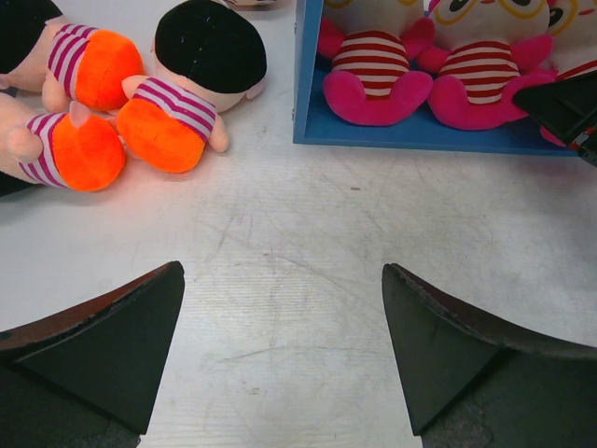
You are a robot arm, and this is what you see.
If a push sent the peach-headed toy near (57, 58) sliding away from the striped doll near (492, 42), which direction would it head from the camera's viewpoint, right or left? Answer: left
If a sideways scanning beam hits the striped doll after the peach-headed toy near (57, 58), is it travelling toward the right or left? Answer: right
